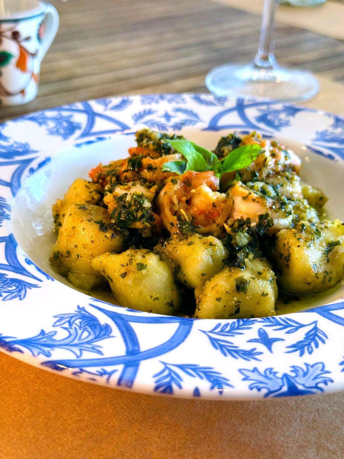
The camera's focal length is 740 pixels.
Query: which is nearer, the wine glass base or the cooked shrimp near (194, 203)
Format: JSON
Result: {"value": "cooked shrimp"}
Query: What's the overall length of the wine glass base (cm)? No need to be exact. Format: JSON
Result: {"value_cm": 9}
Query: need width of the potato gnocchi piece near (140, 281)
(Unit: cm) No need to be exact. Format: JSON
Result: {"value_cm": 3}
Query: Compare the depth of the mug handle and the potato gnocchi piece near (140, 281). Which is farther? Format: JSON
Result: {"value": "mug handle"}
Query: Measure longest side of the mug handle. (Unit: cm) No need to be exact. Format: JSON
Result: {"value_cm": 4}
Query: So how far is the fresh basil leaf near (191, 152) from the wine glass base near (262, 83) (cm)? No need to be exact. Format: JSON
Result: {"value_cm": 24}
